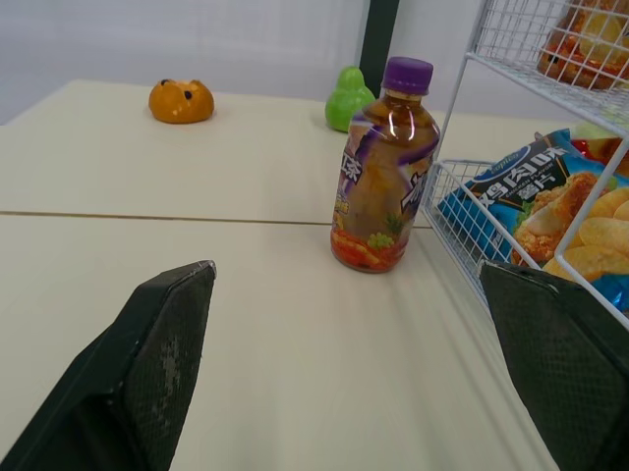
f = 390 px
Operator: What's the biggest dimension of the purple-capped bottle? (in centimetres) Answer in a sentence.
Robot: End to end, the purple-capped bottle spans about 15.2 centimeters.
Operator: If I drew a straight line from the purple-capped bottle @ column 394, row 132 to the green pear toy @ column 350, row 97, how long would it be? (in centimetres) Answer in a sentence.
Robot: The vector from the purple-capped bottle @ column 394, row 132 to the green pear toy @ column 350, row 97 has a length of 31.6 centimeters.
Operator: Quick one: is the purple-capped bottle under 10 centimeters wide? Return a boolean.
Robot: True
